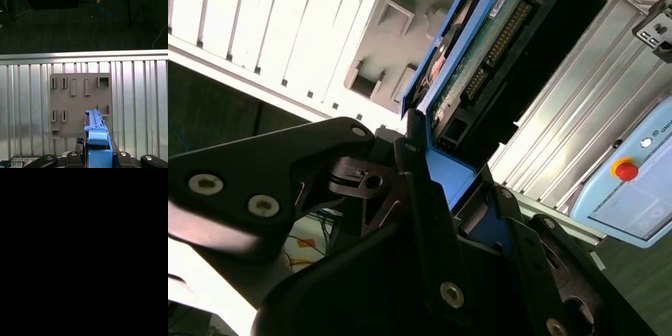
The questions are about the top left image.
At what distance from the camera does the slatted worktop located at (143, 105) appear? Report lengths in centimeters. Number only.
47.3
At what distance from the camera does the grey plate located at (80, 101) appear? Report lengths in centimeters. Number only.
46.7
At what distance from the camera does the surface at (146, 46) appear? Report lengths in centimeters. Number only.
128.6
